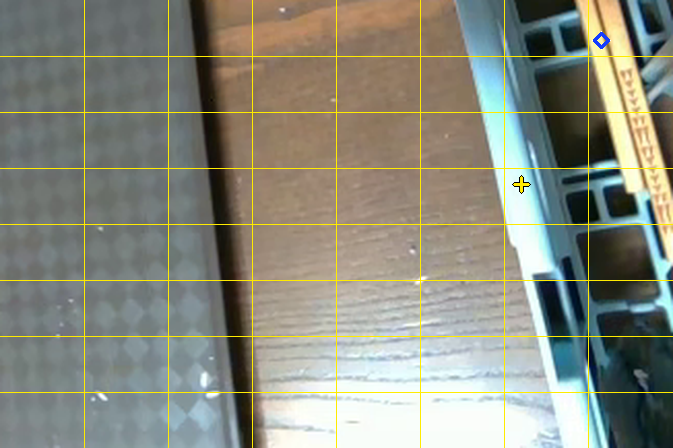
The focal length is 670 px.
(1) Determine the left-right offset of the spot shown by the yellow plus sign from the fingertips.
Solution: Right by 72 millimeters
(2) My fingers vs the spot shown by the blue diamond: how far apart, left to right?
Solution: Right by 126 millimeters
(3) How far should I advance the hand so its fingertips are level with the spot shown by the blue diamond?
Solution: 176 millimeters
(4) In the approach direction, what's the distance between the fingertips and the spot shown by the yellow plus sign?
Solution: 97 millimeters
